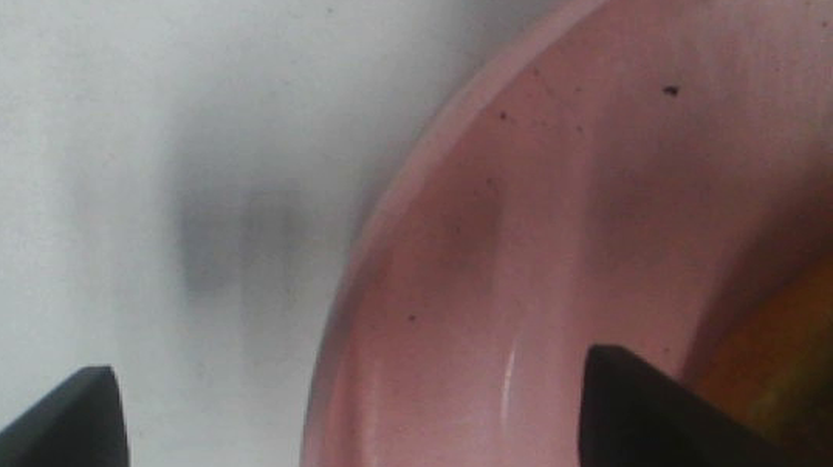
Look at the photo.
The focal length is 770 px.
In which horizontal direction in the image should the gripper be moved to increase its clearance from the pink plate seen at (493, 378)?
Left.
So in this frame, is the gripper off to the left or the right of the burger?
Left.
